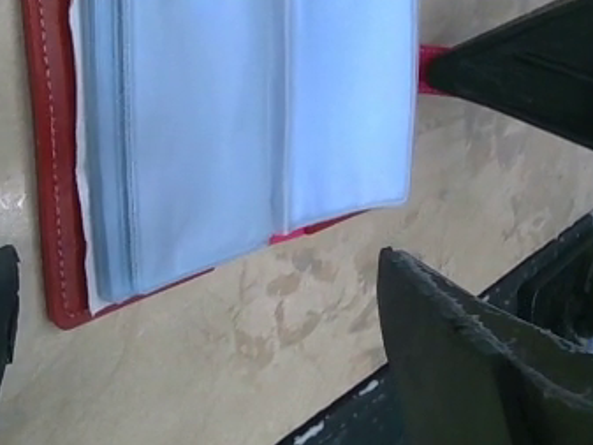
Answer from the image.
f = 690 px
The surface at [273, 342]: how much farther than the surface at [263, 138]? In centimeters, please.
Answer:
5.0
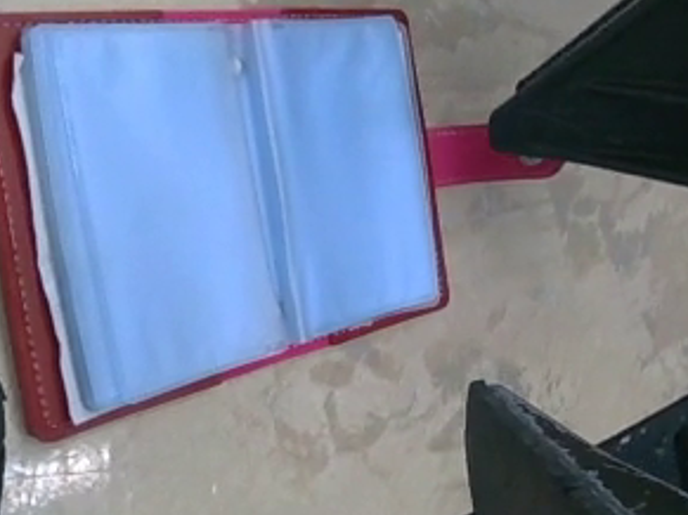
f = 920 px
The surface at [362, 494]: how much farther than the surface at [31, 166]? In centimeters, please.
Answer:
8.8
